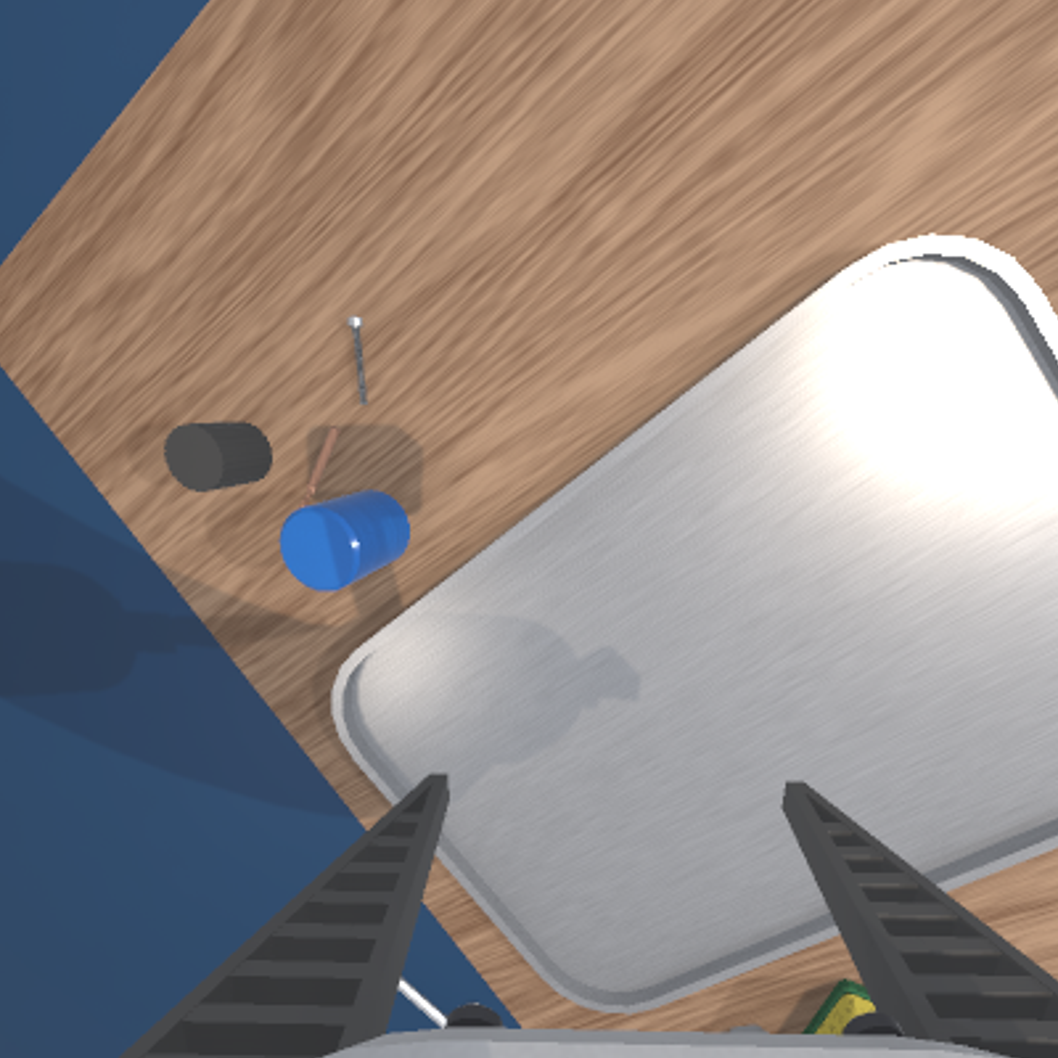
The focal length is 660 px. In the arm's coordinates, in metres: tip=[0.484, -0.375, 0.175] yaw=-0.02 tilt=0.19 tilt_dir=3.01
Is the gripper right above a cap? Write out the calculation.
Cap: at (218, 456)
Going straight down, the gripper lands at: (659, 604)
Offset right in the image ≈ -0.146 m
Offset up in the image ≈ 0.046 m
Image right, in the arm's axes = (cos(yaw), sin(yaw)) = (cos(-0.02), sin(-0.02)) = (1.000, -0.020)
Image up, in the arm's axes = (-sin(yaw), cos(yaw)) = (0.020, 1.000)
Move = offset right · image right + offset up · image up = -0.146 · (1.000, -0.020) + 0.046 · (0.020, 1.000) = (-0.145, 0.049) m
Target = tip + move = (0.484, -0.375) + (-0.145, 0.049) = (0.339, -0.326) m
Length of the move = √((-0.145)² + 0.049²) = 0.153 m
Lined up (within 0.02 m)? 0.153 ≥ 0.02, so no
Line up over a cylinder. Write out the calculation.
Cylinder: at (345, 538)
Going straight down, the gripper lands at: (659, 604)
Offset right in the image ≈ -0.095 m
Offset up in the image ≈ 0.025 m
Image right, in the arm's axes = (cos(yaw), sin(yaw)) = (cos(-0.02), sin(-0.02)) = (1.000, -0.020)
Image up, in the arm's axes = (-sin(yaw), cos(yaw)) = (0.020, 1.000)
Move = offset right · image right + offset up · image up = -0.095 · (1.000, -0.020) + 0.025 · (0.020, 1.000) = (-0.095, 0.027) m
Target = tip + move = (0.484, -0.375) + (-0.095, 0.027) = (0.389, -0.348) m
Length of the move = √((-0.095)² + 0.027²) = 0.099 m
Lined up to begin with (within 0.02 m)? 0.099 ≥ 0.02, so no
